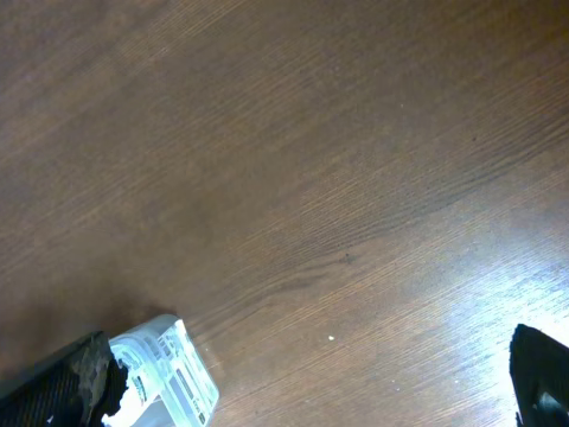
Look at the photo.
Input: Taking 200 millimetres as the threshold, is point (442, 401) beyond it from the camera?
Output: Yes.
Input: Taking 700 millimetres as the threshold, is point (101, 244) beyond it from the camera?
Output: No.
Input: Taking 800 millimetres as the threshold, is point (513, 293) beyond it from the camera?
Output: No.
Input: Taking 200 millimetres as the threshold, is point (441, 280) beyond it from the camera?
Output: Yes.
